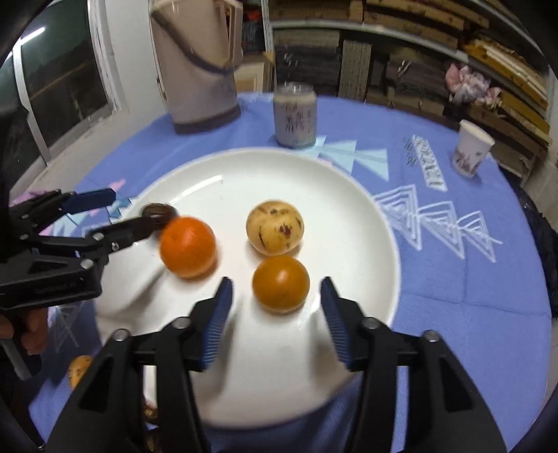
what is distance of the yellow spotted fruit near 274,227 to the camera
(Unit: mm) Reply in plain English. Answer: The estimated depth of the yellow spotted fruit near 274,227 from the camera is 148 mm.
Let me know the depth of the drink can near 295,118. (Unit: mm) Reply in plain English. Answer: Looking through the camera, the drink can near 295,118 is about 267 mm away.
So how far is the dark brown fruit near 159,211 from the white plate near 349,195, in mm? Reply in plain English. Answer: Taking depth into account, the dark brown fruit near 159,211 and the white plate near 349,195 are 175 mm apart.
Say the depth of the tall beige thermos near 199,63. (Unit: mm) Reply in plain English. Answer: The tall beige thermos near 199,63 sits 265 mm from the camera.
Depth difference? the dark brown fruit near 159,211 vs. the spot at 109,304. (Unit: mm) Reply in plain English. Answer: The additional distance from the camera to the dark brown fruit near 159,211, beyond the spot at 109,304, is 45 mm.
Distance, the tall beige thermos near 199,63 to the drink can near 295,118, in mm? Reply in plain English. Answer: The vector from the tall beige thermos near 199,63 to the drink can near 295,118 has a length of 203 mm.
Tell me which of the smaller orange fruit near 281,284 and the white plate near 349,195 sits nearer to the lens. Reply in plain English. Answer: The nearer to the camera, of the smaller orange fruit near 281,284 and the white plate near 349,195, is the smaller orange fruit.
Is the spot at 366,157 nearer than 500 mm to the camera or not? (Y/N) Answer: Y.
